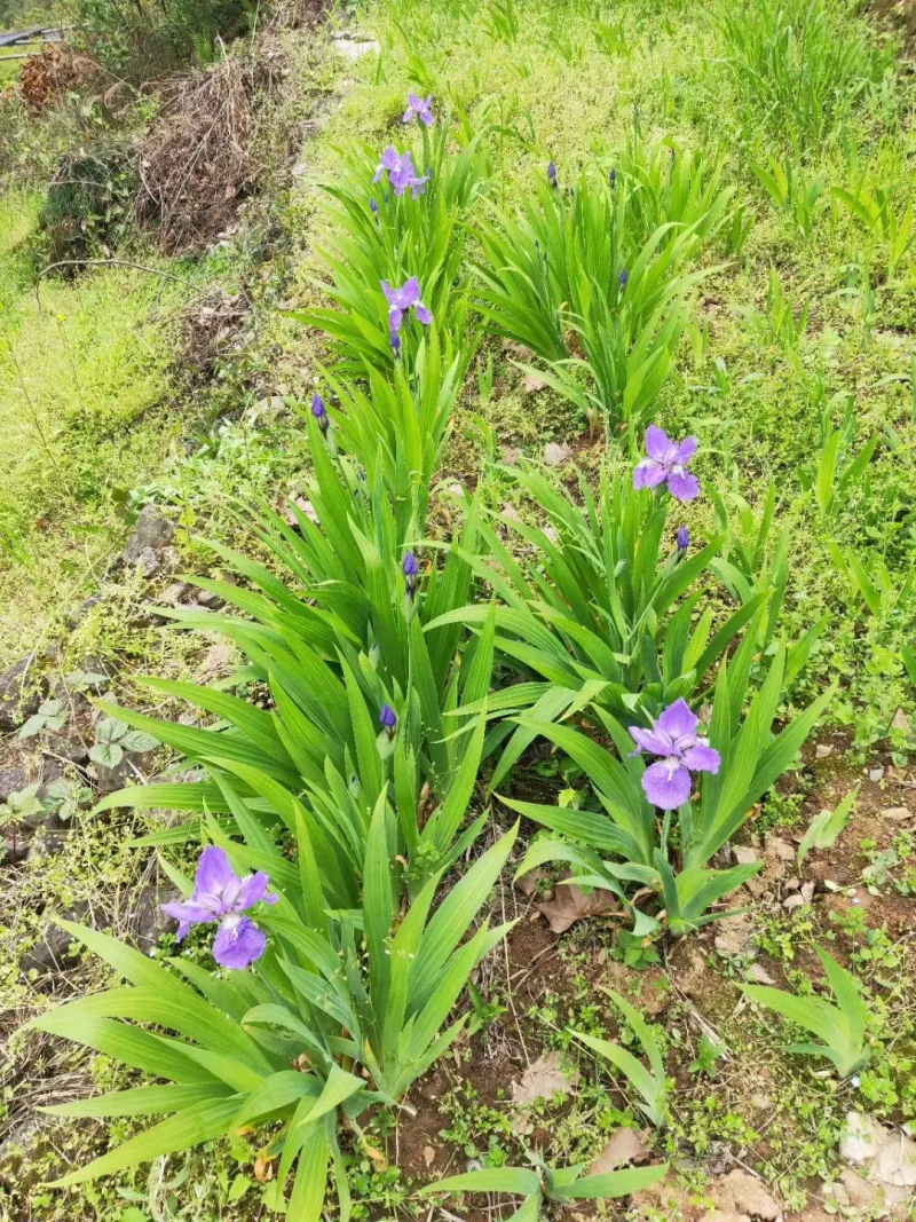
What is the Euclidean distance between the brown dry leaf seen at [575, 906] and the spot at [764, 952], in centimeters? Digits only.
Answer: 17.5
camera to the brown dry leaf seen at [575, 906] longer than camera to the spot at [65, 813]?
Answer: no
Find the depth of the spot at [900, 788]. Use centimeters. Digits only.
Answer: 94.1
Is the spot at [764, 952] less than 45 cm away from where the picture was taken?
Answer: no
